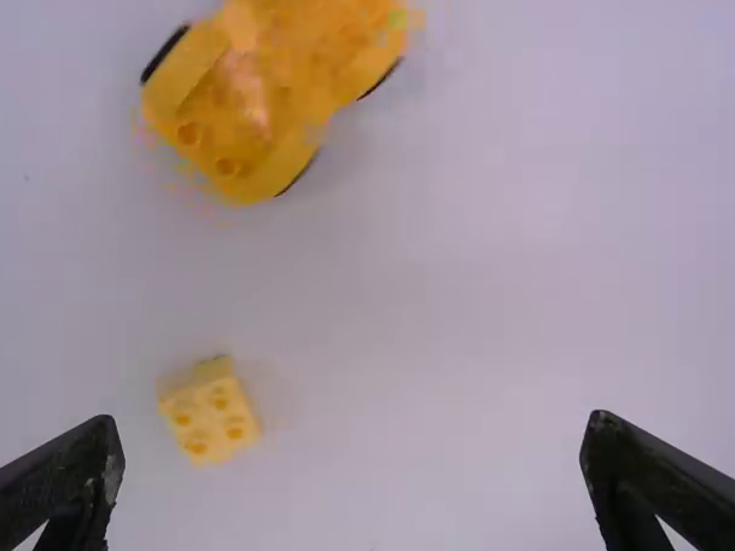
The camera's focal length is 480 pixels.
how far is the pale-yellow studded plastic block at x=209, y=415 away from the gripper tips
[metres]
0.122
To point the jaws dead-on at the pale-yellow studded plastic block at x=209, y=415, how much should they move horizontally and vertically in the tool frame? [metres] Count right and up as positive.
[-0.060, -0.070]
